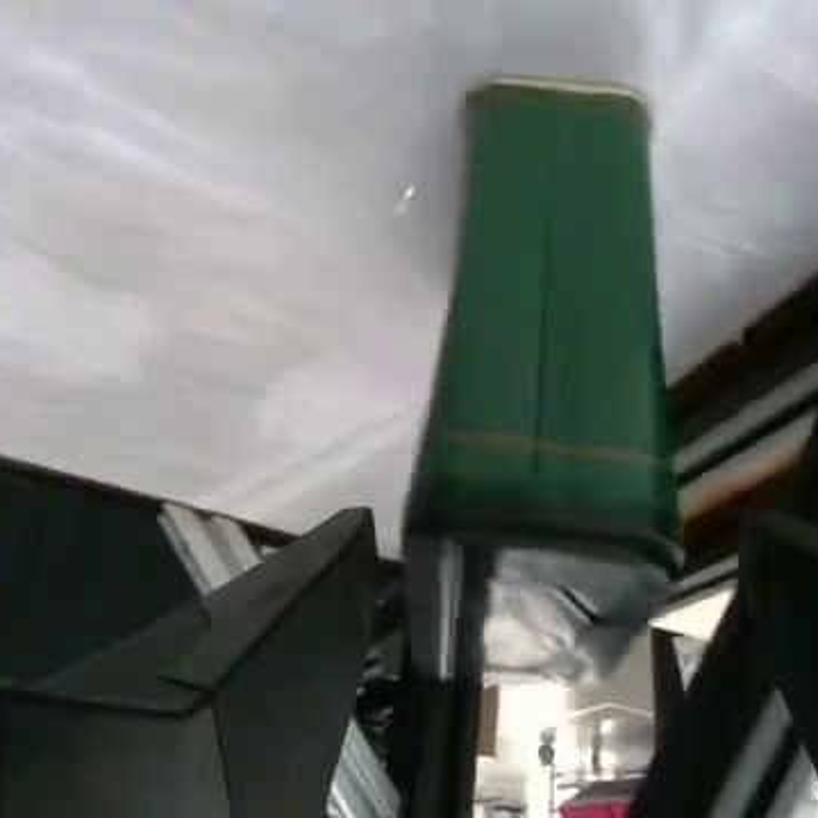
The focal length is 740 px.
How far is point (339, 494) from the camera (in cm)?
25.6
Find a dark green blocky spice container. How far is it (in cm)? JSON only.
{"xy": [541, 521], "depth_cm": 8.4}
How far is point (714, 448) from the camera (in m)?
0.20
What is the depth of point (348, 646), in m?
0.09
